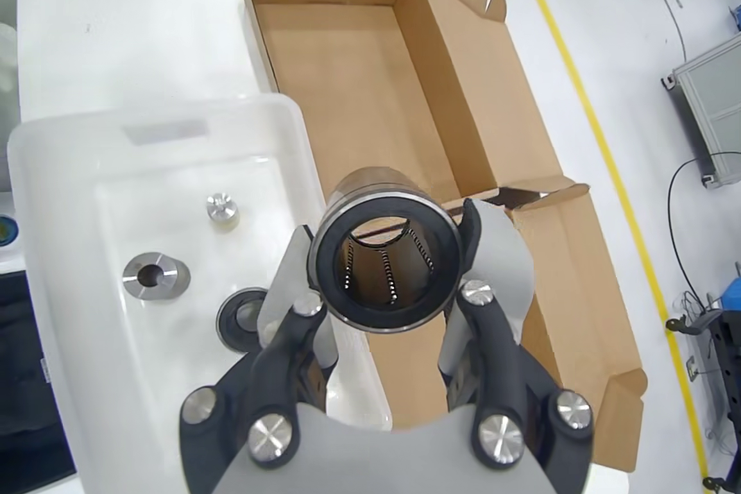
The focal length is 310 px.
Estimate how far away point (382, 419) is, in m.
0.239
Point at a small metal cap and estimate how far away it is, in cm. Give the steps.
Pixel: (220, 210)
Opposite edges: (216, 192), (226, 222)
Size in the image = sqrt((226 - 216)^2 + (222 - 192)^2) = 32 px
Physical size: about 2.7 cm
Distance = focal length * physical size / size in the image = 310 * 2.7 / 32 = 26.2 cm
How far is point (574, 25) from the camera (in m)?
1.887
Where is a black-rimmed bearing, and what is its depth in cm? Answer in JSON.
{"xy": [242, 316], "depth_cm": 24.5}
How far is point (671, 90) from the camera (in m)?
2.377
